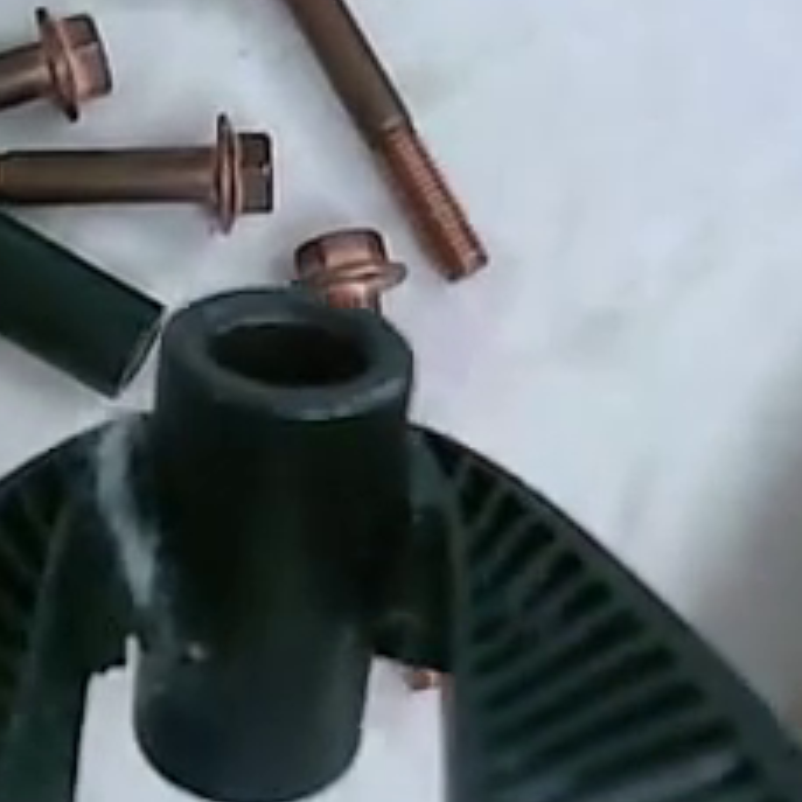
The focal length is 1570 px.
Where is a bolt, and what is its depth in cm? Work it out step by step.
Pixel: (351, 264)
Edges: (295, 269), (404, 269)
Apparent size = 404 - 295 = 109 px
Actual size ≈ 1.9 cm
Distance from the camera = focal length × actual size / apparent size = 1570 × 1.9 / 109 = 27.4 cm
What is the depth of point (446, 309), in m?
0.284
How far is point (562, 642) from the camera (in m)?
0.105
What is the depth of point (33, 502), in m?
0.121
